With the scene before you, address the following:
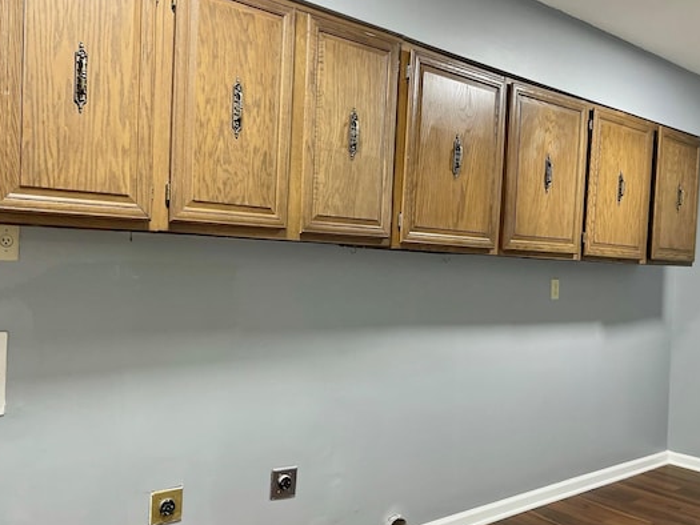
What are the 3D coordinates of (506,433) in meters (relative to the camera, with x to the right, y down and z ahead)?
(0.75, 0.83, 3.09)

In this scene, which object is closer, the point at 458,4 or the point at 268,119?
the point at 268,119

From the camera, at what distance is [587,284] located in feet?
11.6

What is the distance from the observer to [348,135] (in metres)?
2.09

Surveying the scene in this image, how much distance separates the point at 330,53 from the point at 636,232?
79.2 inches

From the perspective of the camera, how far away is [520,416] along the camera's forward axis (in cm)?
316

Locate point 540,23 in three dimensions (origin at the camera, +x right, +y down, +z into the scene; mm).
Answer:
(821, -1032, 2799)

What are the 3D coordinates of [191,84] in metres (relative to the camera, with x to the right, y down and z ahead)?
(-0.44, -0.49, 1.74)

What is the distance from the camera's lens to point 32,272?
1732 millimetres

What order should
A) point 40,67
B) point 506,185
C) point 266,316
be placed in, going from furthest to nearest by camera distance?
1. point 506,185
2. point 266,316
3. point 40,67

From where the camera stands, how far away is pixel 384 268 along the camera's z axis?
2.58 metres

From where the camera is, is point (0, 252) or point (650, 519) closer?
point (0, 252)

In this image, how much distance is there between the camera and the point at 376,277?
8.36 ft

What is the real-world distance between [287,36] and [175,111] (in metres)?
0.46

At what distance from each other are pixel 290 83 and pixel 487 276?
146cm

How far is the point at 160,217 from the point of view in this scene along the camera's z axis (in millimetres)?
1698

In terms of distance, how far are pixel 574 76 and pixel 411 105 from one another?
3.56ft

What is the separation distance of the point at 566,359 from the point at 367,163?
1863 mm

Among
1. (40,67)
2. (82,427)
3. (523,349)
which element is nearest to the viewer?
(40,67)

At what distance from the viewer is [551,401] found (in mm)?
3330

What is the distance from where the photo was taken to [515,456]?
3.15 metres

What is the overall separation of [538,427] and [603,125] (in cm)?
151

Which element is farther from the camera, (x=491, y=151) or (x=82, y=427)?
(x=491, y=151)
